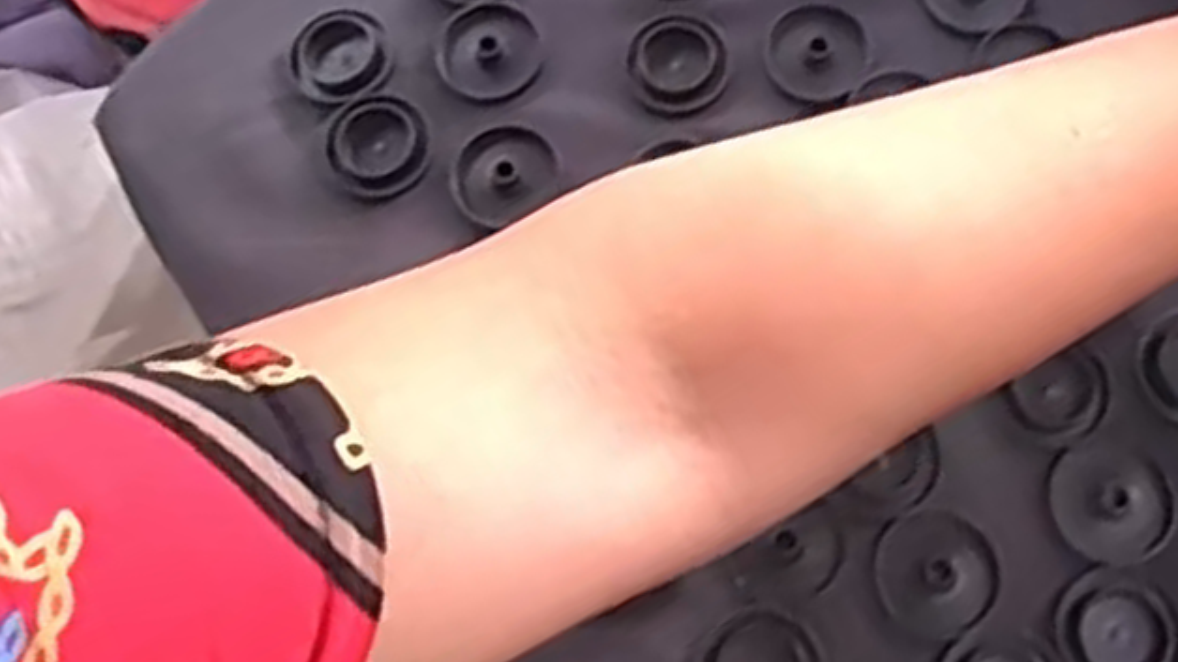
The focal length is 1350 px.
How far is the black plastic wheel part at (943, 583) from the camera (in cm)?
36.8
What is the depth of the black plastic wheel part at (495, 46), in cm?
43.5
